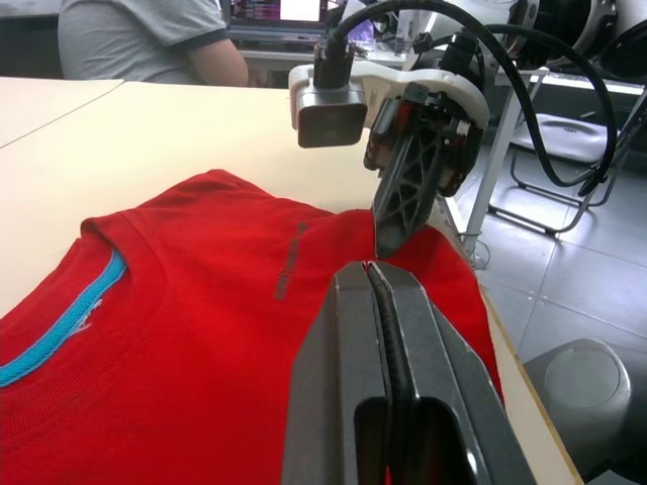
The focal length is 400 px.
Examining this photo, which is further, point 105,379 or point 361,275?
point 105,379

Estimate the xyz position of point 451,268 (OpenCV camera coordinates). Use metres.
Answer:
(0.064, 0.013, 0.194)

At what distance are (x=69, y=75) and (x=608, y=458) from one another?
107.0 cm

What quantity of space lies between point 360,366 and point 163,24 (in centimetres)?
96.1

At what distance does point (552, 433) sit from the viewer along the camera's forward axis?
0.159 metres

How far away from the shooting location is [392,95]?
0.214m

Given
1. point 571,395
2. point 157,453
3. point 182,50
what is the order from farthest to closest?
point 182,50 → point 571,395 → point 157,453

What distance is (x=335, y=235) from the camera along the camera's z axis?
21.7 cm

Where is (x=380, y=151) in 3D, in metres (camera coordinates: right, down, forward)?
(0.035, -0.052, 0.226)

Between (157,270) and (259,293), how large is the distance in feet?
0.188

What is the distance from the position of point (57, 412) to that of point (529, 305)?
133.3cm

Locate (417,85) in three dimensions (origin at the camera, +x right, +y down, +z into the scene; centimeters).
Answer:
(5.0, -8.1, 20.3)

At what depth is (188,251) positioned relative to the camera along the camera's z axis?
0.213 metres

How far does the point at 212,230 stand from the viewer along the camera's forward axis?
0.235m

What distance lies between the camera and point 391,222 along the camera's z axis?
7.89 inches

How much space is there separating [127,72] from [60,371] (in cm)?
87.0

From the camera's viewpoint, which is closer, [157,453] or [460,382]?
[460,382]

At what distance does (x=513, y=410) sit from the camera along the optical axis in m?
0.164

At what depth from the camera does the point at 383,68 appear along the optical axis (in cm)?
21.8

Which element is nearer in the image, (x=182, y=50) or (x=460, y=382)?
(x=460, y=382)

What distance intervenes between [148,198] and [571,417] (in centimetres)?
36.8

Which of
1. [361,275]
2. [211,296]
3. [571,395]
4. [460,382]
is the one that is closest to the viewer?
[460,382]

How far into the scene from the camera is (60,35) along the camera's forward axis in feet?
2.709
